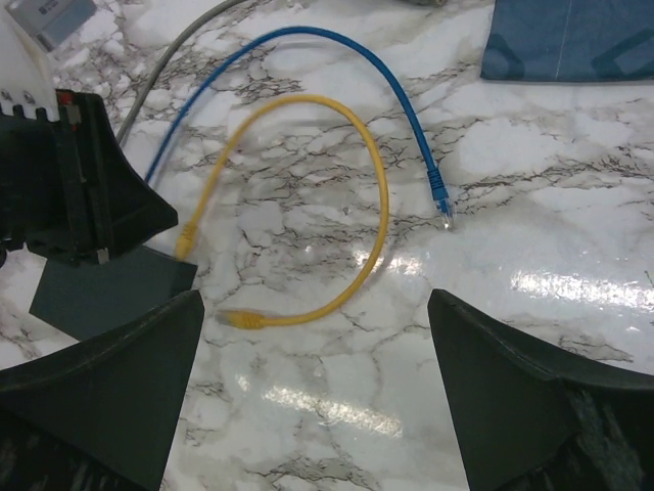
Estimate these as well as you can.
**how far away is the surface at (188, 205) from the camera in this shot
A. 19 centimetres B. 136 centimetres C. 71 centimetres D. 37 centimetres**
D. 37 centimetres

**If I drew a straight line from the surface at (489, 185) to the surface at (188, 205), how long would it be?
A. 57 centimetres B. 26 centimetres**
B. 26 centimetres

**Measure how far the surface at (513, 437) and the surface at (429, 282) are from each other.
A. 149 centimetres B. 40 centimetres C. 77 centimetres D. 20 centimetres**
D. 20 centimetres

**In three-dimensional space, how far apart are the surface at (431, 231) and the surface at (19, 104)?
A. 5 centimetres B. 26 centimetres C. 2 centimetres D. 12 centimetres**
B. 26 centimetres

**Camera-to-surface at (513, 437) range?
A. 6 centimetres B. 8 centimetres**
B. 8 centimetres

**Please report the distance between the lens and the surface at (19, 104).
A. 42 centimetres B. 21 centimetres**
B. 21 centimetres

